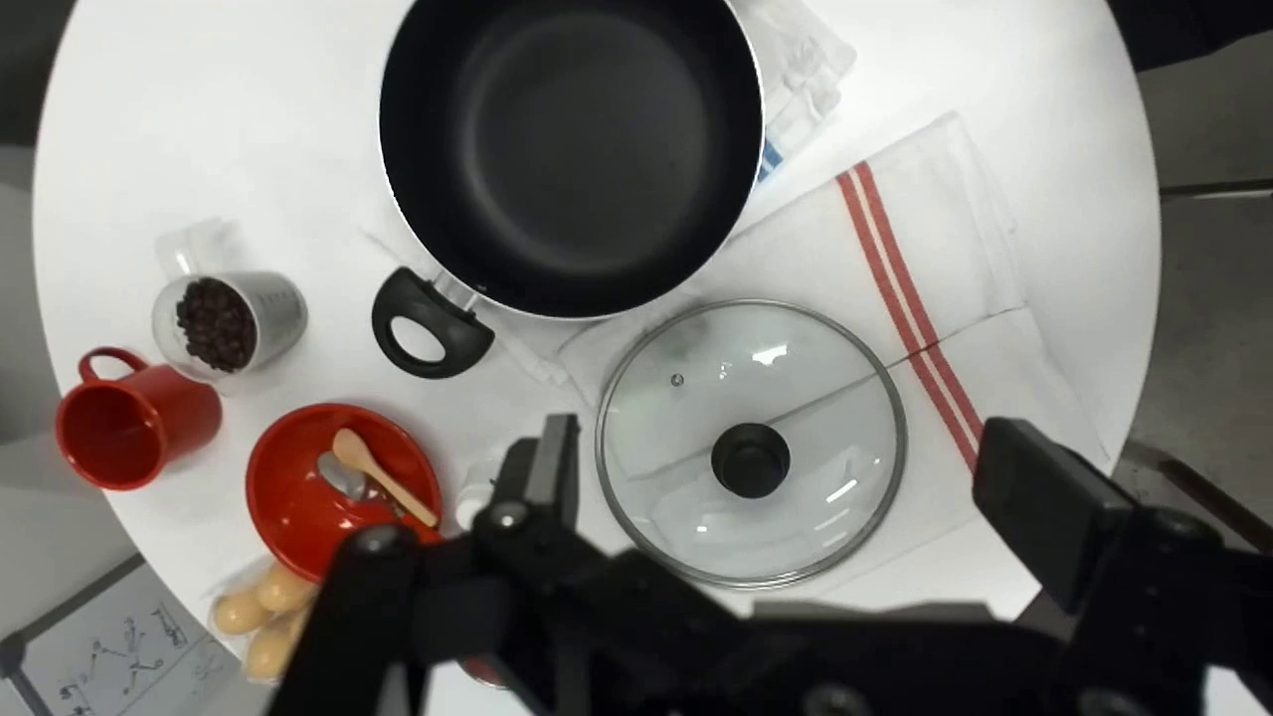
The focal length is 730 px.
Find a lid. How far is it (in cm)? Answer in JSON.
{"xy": [753, 421], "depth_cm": 59.3}
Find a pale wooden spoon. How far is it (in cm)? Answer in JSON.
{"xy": [351, 450], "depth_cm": 60.2}
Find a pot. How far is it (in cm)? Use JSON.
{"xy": [572, 107], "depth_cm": 55.7}
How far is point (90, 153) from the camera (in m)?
0.617
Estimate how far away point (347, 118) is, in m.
0.586
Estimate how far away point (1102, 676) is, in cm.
7.6
